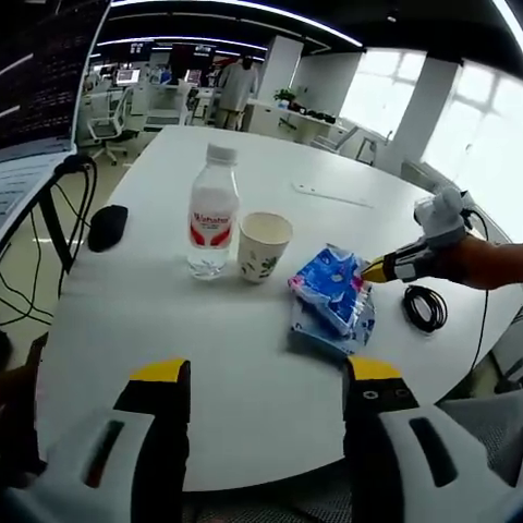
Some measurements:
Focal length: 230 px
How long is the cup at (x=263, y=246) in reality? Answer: 96 mm
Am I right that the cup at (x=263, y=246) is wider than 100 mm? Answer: nope
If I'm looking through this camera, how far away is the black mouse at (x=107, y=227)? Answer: 290 mm
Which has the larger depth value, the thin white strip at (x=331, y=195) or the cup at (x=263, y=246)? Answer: the thin white strip
